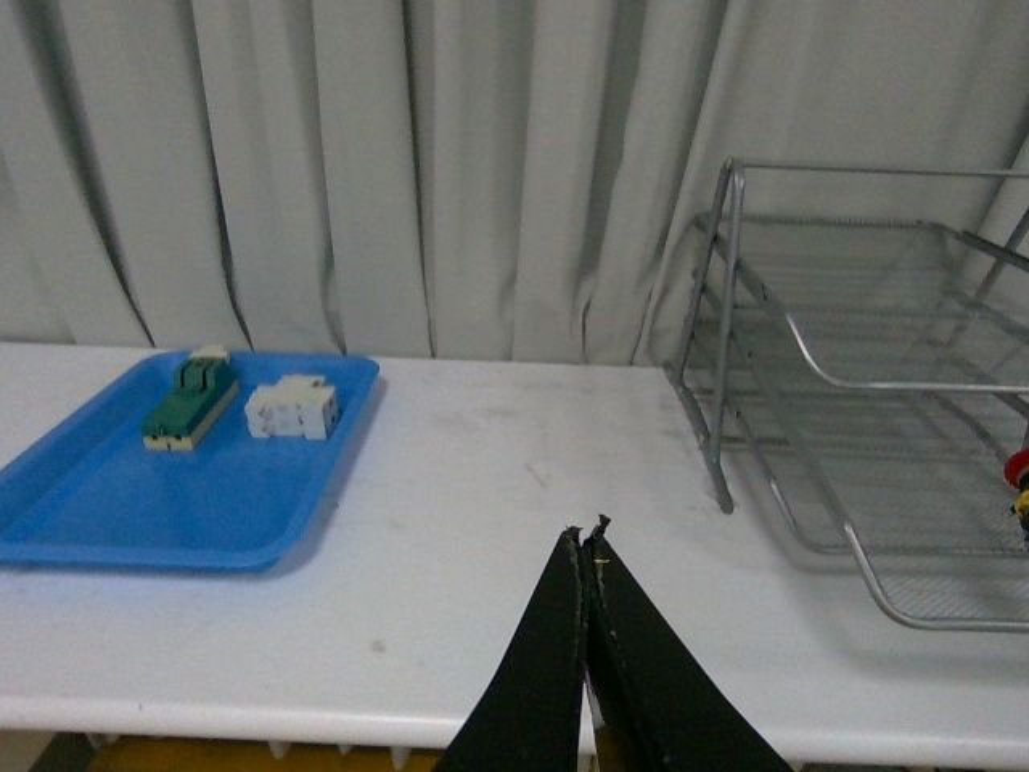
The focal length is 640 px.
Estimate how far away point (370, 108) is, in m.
0.608
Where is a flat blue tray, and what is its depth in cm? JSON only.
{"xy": [97, 517], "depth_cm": 51.1}
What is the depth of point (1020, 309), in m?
0.596
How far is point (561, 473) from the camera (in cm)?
58.4
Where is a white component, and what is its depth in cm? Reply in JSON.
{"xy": [293, 407], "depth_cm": 60.4}
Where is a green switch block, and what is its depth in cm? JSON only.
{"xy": [190, 401], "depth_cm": 61.4}
